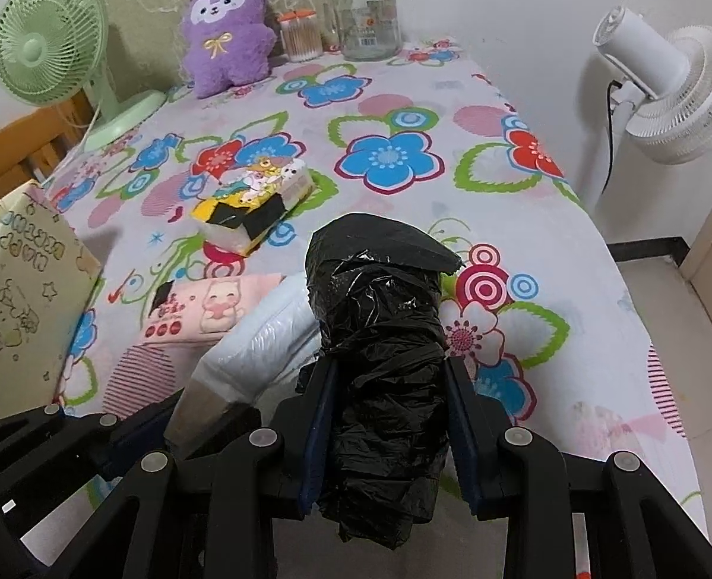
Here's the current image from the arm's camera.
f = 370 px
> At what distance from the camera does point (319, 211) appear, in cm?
23.8
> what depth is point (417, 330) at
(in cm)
11.5
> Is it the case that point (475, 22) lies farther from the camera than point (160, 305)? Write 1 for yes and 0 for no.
1
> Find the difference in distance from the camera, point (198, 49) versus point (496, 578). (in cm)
31.2
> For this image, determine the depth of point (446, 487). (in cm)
12.5
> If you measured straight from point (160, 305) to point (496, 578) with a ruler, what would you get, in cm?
22.3
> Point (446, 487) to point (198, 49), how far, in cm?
57.5
